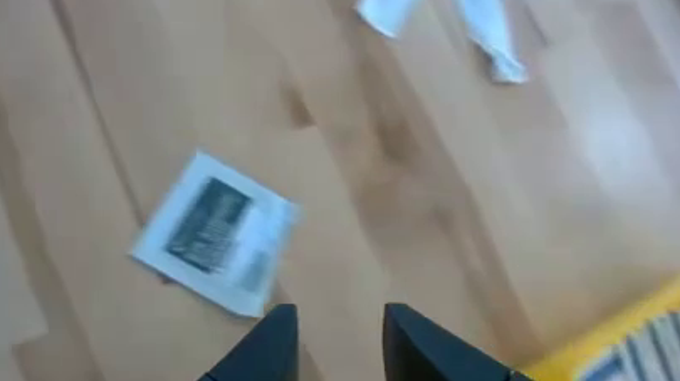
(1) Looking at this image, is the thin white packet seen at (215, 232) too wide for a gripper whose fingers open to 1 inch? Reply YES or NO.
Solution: YES.
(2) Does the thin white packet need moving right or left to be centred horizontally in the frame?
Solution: right
